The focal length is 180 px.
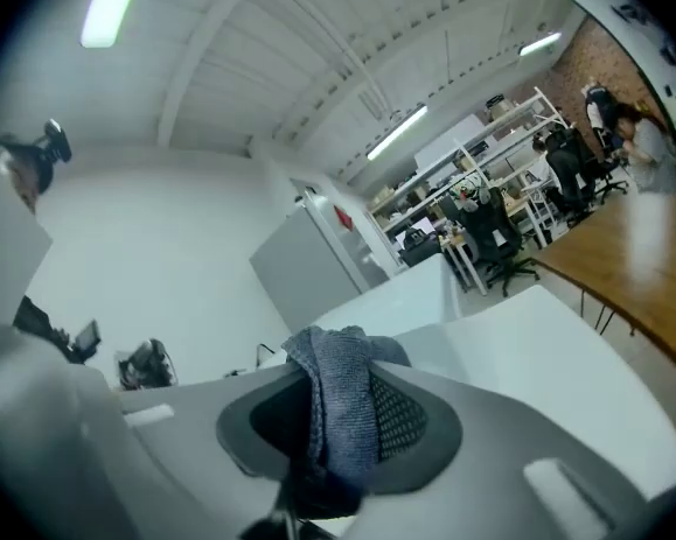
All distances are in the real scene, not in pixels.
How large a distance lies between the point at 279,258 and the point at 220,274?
0.372m

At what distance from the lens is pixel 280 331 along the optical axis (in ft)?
3.151

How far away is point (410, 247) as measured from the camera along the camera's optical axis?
173.8cm

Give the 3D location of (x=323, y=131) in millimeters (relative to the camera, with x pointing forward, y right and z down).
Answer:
(1905, -187, -1750)

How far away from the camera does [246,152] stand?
1.568m

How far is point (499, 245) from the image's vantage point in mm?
1208

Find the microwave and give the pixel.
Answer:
(411, 294)

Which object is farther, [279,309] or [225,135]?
[225,135]

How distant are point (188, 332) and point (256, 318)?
349 mm

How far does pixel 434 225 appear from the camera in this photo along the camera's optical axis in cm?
238.9

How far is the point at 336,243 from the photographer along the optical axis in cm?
70.5

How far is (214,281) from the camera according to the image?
82.8 centimetres

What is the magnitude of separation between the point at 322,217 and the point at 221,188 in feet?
3.238

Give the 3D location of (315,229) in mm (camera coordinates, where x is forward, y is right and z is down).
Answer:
(735, -94, -173)

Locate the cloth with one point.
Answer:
(341, 388)

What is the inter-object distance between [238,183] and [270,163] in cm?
35.9

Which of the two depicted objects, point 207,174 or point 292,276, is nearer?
point 292,276

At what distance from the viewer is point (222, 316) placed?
2.548 ft

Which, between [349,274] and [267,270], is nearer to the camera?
[349,274]
